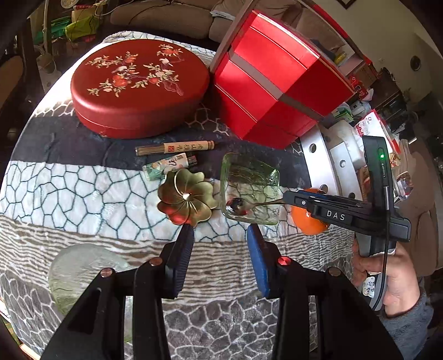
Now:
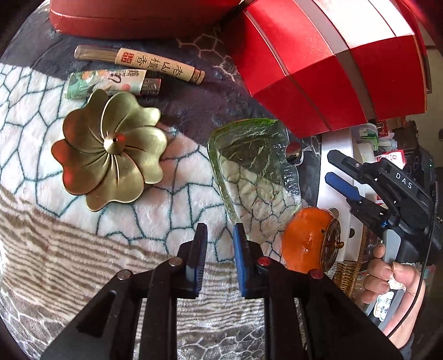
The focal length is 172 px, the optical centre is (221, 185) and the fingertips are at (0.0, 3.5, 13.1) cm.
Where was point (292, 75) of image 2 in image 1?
[259, 120]
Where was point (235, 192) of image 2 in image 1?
[253, 199]
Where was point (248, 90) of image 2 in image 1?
[238, 137]
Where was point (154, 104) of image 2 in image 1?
[197, 170]
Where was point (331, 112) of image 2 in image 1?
[292, 127]
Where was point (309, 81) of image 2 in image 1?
[270, 119]
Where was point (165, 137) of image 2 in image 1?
[210, 184]
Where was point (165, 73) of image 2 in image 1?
[194, 150]
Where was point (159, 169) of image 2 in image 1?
[214, 200]
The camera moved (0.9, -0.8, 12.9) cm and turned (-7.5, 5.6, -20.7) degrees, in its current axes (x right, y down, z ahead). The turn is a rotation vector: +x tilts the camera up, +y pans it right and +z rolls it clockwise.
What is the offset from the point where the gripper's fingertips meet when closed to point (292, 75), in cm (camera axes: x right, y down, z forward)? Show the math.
Match in image 1: (259, 120)
Lens distortion: too large to triangulate
Depth by eye ~ 13.7 cm
Right of the camera ~ 7.3 cm
Down from the camera ~ -11.3 cm
Offset = (right, down, depth) - fingertips = (7.3, -11.3, 13.7) - (0.0, 3.5, 13.1) = (7.3, -14.8, 0.6) cm
Between the fingers? no
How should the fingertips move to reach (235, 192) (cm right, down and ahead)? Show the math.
Match in image 1: (253, 199)
Lens distortion: small
Without the rotation = (253, 199) rotated by (7.5, -5.6, 20.7) degrees = (233, 184)
Shift in y = 184 - 192 = -8 px, too small to triangulate
Depth by eye ~ 16.0 cm
Right of the camera = (x - centre x) * depth / focal length = (235 - 221) * 16.0 / 172 = 1.3 cm
Down from the camera = (y - centre y) * depth / focal length = (192 - 185) * 16.0 / 172 = 0.7 cm
Offset = (right, down, depth) - fingertips = (1.3, 0.7, 16.0) - (0.0, 3.5, 13.1) = (1.3, -2.8, 2.9) cm
Between the fingers? no
